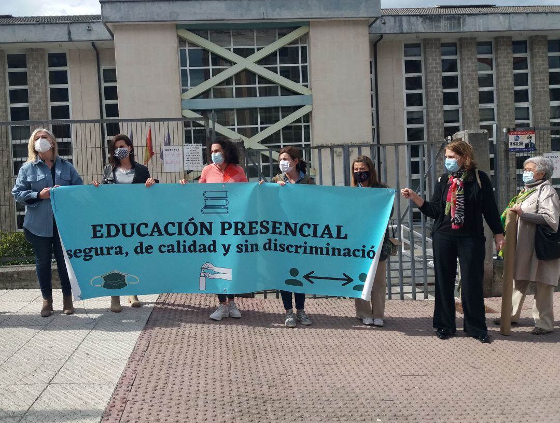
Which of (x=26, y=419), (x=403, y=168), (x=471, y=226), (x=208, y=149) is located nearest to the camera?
(x=26, y=419)

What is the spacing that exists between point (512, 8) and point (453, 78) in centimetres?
840

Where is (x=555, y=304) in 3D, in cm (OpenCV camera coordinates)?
(357, 121, 730)

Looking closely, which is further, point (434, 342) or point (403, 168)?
point (403, 168)

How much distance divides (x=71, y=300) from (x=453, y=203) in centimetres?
418

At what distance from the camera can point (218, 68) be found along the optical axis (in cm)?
2295

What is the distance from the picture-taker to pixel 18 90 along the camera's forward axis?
78.9 ft

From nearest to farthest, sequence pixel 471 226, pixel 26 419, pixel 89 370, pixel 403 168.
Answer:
pixel 26 419
pixel 89 370
pixel 471 226
pixel 403 168

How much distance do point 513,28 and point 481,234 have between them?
866 inches

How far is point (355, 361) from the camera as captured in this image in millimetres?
5086

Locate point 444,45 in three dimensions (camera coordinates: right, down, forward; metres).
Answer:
(7.36, -7.43, 25.17)

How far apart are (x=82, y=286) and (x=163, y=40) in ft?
59.8

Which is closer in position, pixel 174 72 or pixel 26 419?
pixel 26 419

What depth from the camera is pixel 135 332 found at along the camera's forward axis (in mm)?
5598

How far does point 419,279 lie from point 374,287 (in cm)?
516

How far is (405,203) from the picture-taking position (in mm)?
21844

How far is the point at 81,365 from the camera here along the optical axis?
4.77 m

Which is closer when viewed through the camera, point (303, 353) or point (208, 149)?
point (303, 353)

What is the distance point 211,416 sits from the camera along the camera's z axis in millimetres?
3949

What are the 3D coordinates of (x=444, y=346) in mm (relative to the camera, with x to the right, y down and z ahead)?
(1609, 1320, 5504)

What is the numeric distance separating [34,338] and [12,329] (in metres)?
0.44

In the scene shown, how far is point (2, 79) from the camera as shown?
23.8m

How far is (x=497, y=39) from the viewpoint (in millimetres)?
25031
